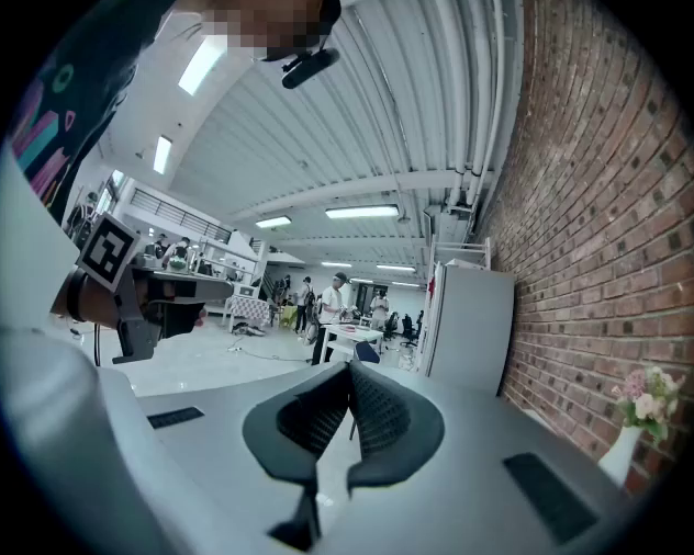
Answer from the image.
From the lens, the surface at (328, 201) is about 3.030 meters away.
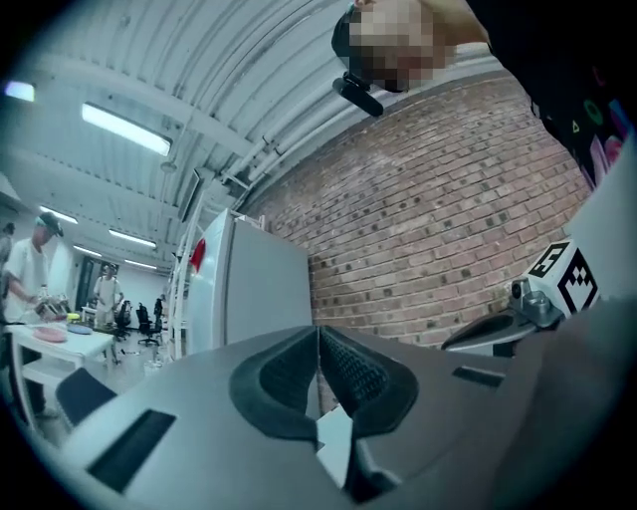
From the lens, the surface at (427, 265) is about 0.609 meters away.
